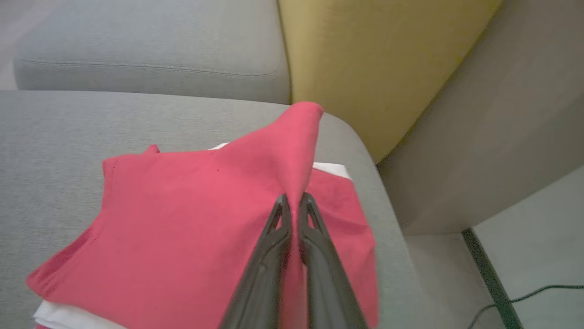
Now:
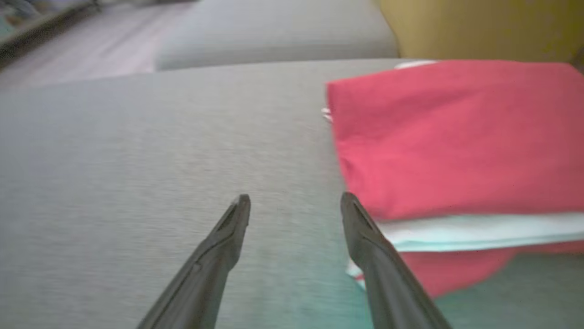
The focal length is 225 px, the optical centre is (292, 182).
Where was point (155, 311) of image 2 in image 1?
on the gripper
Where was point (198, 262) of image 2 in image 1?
on the gripper
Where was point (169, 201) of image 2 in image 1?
out of view
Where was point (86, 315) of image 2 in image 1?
out of view
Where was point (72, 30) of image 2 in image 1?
out of view
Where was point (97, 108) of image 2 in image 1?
out of view
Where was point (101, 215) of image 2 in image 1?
out of view
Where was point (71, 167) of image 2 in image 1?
out of view
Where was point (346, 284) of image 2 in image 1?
out of view
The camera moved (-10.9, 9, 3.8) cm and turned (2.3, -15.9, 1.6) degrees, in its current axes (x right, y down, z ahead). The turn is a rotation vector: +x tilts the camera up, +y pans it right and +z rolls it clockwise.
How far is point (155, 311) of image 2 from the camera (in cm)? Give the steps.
Match in image 1: it moves with the camera, so can't triangulate
Estimated depth ≈ 5.6 cm
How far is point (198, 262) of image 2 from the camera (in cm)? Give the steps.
Match in image 1: it moves with the camera, so can't triangulate
Estimated depth ≈ 7.2 cm
